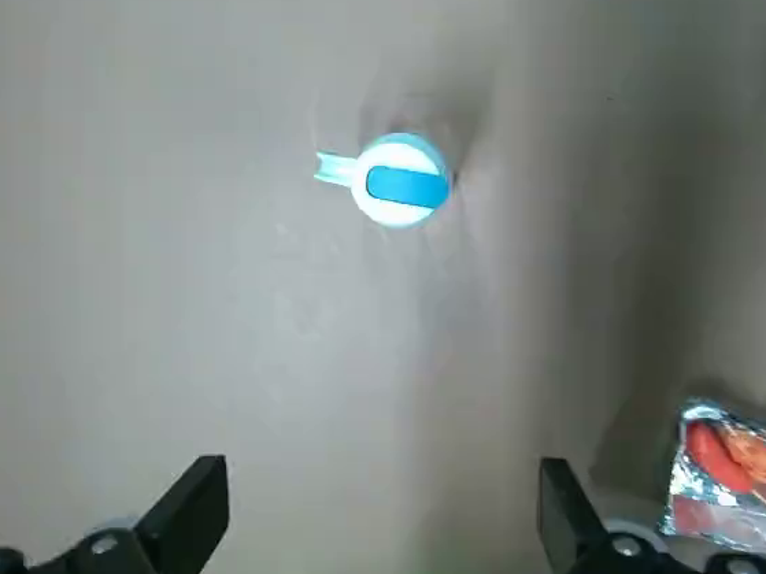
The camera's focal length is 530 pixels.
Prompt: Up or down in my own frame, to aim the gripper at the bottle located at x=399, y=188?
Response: up

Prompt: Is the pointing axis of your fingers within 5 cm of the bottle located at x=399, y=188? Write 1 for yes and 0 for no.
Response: 0

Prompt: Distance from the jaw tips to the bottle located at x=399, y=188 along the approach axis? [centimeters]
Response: 20.6 cm

